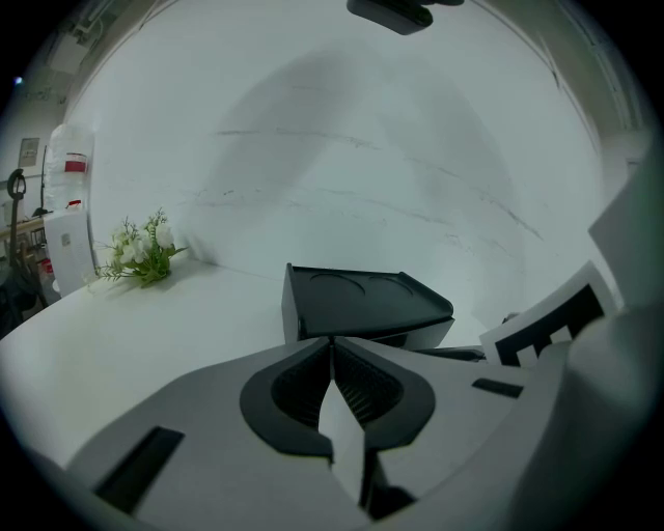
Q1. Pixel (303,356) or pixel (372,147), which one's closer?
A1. Pixel (303,356)

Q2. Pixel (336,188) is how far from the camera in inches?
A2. Around 10.4 inches

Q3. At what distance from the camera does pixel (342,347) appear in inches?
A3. Around 3.7 inches

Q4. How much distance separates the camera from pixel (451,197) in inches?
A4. Around 10.2 inches

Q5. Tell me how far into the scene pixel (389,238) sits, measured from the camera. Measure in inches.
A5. Around 11.4 inches

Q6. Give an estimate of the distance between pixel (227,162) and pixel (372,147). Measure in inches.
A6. Around 11.1 inches

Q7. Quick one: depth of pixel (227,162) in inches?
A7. Around 9.7 inches

